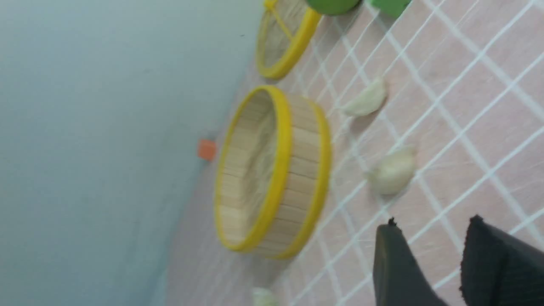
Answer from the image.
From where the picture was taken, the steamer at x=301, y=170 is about 41.5cm away.
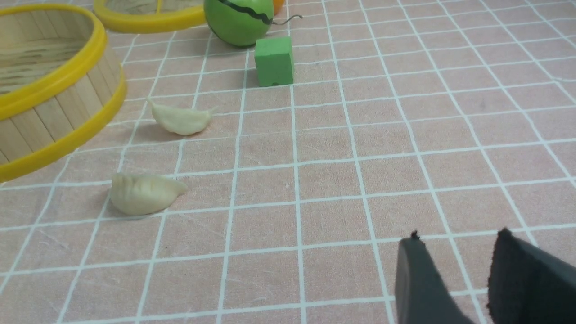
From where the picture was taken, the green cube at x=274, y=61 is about 39.5cm away.
